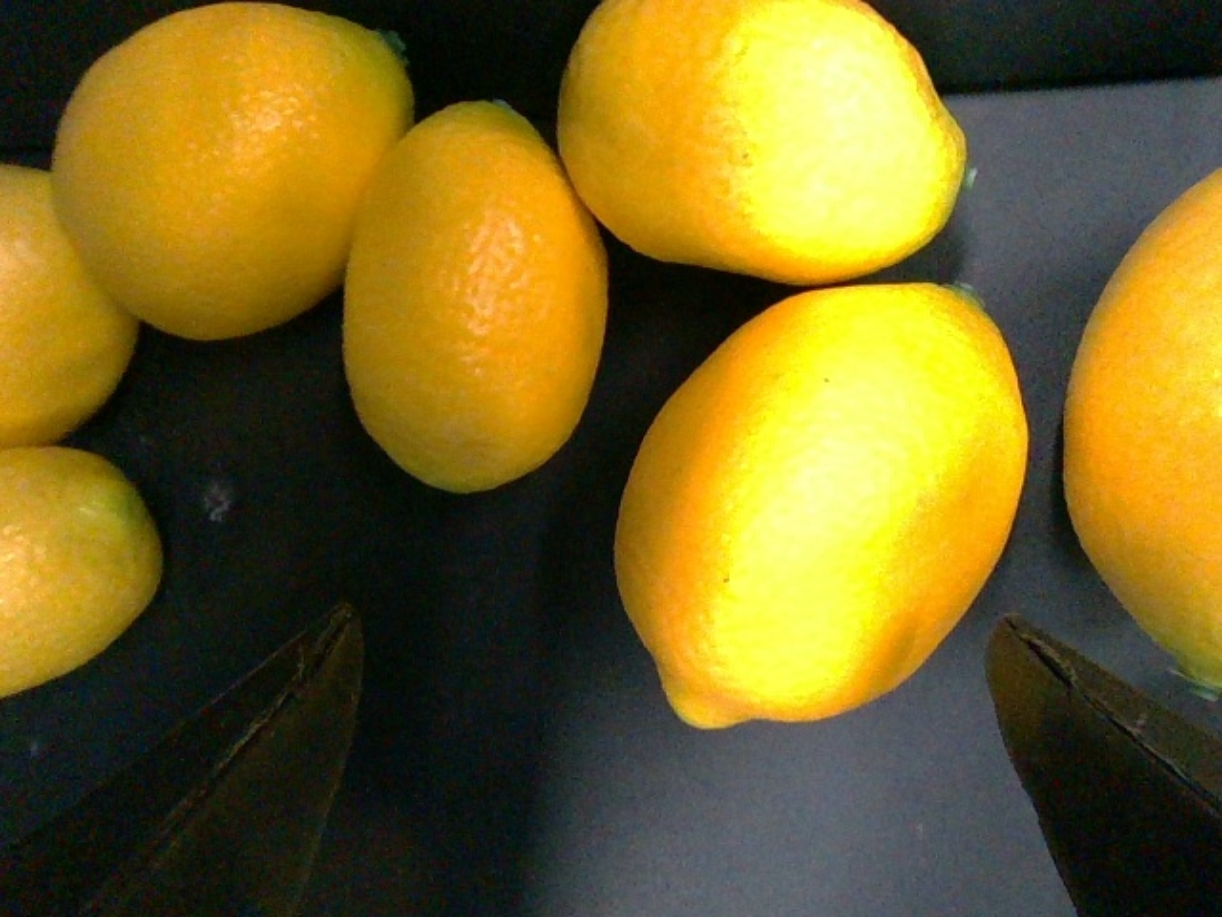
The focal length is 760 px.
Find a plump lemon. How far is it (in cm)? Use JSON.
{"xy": [820, 499], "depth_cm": 11.6}
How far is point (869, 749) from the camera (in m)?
0.17
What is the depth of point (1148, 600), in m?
0.12
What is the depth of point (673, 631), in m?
0.12
